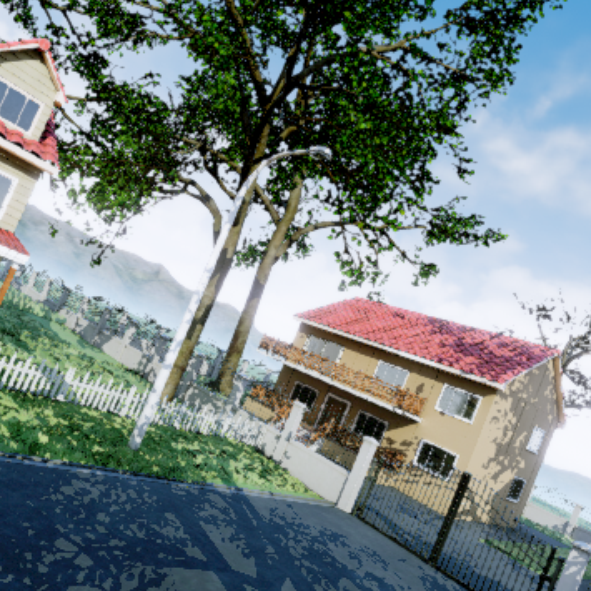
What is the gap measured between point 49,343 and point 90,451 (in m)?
13.4

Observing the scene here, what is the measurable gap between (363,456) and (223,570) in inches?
374

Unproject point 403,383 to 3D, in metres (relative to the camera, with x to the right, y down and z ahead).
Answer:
(5.67, 4.82, 29.54)

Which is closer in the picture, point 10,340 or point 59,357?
point 10,340

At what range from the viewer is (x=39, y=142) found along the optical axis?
52.0ft

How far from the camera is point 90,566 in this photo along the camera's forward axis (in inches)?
285

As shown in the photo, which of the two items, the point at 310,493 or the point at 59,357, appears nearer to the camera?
the point at 310,493

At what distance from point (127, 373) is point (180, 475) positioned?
1341 cm

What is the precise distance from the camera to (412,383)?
29.3 metres

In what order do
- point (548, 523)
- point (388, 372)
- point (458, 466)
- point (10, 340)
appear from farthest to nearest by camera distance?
point (548, 523) → point (388, 372) → point (458, 466) → point (10, 340)

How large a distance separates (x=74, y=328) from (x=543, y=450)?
29.7 metres

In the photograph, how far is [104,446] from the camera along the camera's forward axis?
12.4 m

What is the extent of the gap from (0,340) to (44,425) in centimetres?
864

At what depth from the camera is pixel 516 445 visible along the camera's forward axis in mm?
30073

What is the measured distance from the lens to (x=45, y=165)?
614 inches

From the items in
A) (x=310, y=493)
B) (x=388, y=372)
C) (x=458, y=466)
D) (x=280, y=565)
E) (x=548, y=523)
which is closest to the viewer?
(x=280, y=565)

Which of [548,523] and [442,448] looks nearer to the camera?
[442,448]

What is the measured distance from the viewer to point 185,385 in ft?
80.4

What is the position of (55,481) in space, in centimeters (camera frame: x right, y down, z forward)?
(-456, 355, 952)

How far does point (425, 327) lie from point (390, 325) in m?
2.02

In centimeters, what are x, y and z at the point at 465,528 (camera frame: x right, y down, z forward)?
(755, 1062, 2500)

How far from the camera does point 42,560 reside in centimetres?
682

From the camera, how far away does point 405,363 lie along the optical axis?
2992 cm
